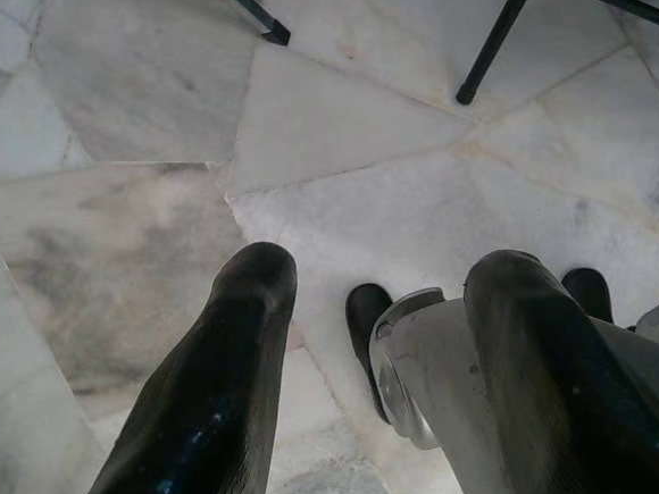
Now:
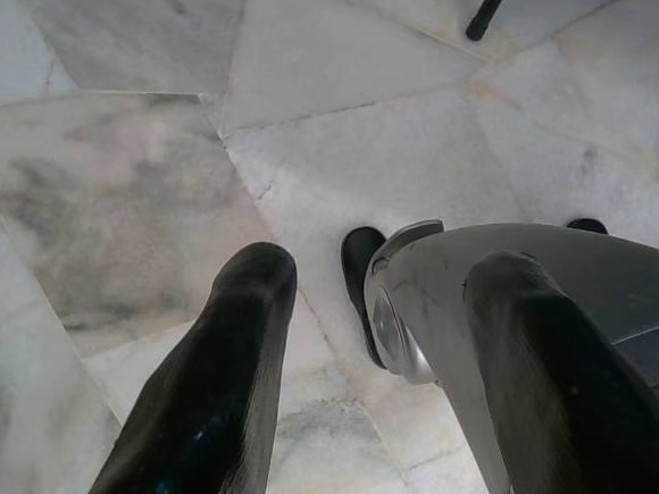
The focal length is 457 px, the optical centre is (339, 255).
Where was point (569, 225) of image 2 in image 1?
[567, 275]
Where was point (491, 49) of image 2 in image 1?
[480, 112]
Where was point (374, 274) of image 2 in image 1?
[378, 338]
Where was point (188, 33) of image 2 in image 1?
[196, 107]
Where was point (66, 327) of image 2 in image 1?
[74, 392]
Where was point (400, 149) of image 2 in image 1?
[399, 207]
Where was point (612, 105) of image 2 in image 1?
[600, 159]
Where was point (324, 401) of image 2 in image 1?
[333, 460]
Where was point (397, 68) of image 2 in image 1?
[393, 132]
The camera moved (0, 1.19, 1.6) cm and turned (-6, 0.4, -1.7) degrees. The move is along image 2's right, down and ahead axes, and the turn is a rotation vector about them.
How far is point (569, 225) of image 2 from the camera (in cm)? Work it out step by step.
Same point in image 1: (567, 275)
Lens distortion: small
Corrected for the turn = (567, 275) rotated by (6, -0.4, 1.7) degrees = (563, 234)
Shift in y = 234 − 225 = 9 px, too small to triangulate
Depth ≈ 59.3 cm
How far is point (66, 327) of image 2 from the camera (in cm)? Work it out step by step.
Same point in image 1: (74, 392)
Lens distortion: small
Corrected for the turn = (74, 392) rotated by (6, -0.4, 1.7) degrees = (73, 334)
Shift in x = 73 − 66 = 7 px, too small to triangulate
Depth ≈ 58.9 cm
